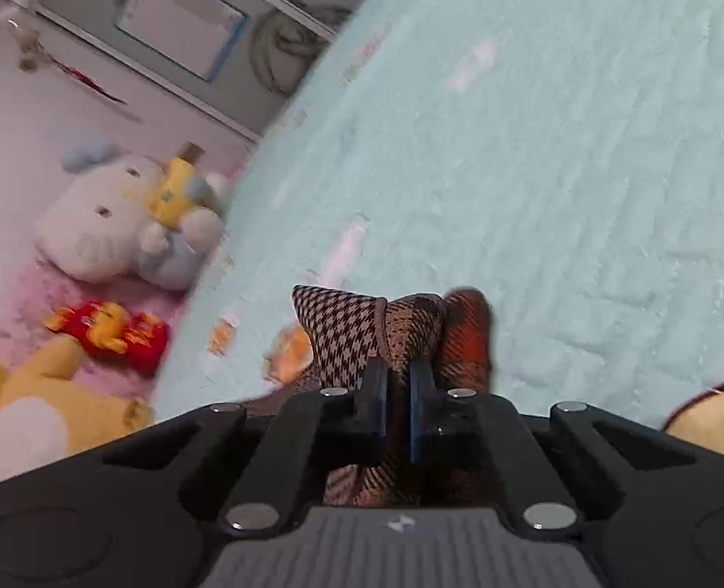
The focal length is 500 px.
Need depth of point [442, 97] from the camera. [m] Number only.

0.36

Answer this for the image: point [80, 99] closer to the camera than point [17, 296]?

no

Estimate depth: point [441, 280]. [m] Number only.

0.24

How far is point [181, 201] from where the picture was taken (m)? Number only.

1.35

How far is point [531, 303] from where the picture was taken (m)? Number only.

0.18

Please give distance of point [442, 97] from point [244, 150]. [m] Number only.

2.35

